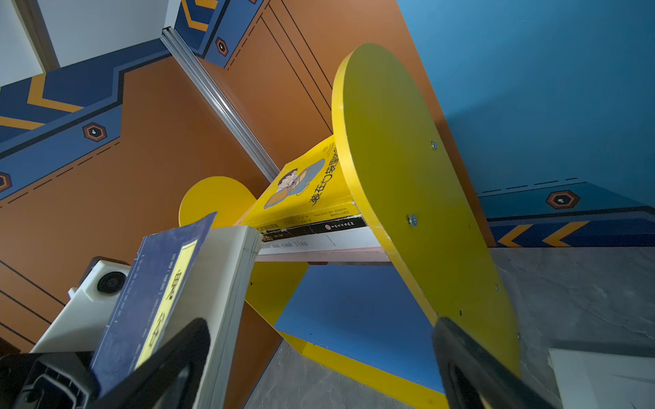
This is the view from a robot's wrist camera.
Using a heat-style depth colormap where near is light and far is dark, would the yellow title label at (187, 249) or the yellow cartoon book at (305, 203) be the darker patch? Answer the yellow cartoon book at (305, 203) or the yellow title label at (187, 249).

The yellow cartoon book.

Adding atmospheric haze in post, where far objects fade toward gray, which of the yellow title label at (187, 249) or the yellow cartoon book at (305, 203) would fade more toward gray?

The yellow cartoon book.

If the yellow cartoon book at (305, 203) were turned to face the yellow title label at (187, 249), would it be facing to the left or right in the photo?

Left.

